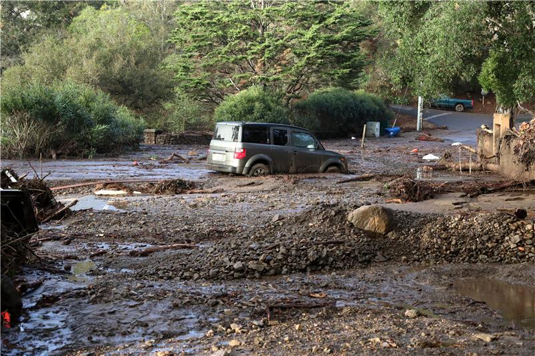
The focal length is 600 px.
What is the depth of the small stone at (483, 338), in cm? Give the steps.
Endpoints: (475, 334), (493, 340)
Real size ≈ 19.0 cm
Size in pixels = √((493 − 475)² + (340 − 334)²) = 19 px
Depth = focal length × real size / size in pixels = 600 × 19.0 / 19 = 600.0 cm
